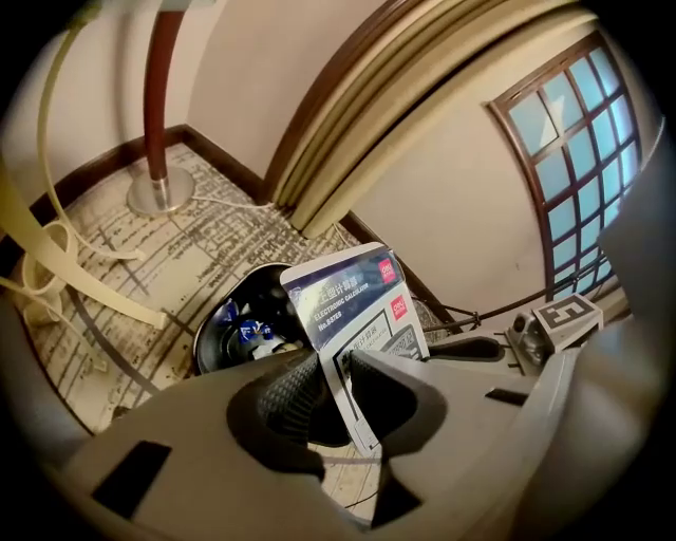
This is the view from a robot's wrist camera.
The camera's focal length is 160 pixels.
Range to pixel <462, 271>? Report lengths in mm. 857 millimeters.
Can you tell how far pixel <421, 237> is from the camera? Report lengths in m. 0.817 meters.
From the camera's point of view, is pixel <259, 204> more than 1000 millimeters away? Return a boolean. False
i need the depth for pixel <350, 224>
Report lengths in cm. 90.3 centimeters.
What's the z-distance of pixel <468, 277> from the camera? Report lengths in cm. 86.6 centimeters.
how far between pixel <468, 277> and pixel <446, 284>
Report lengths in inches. 6.2 inches.
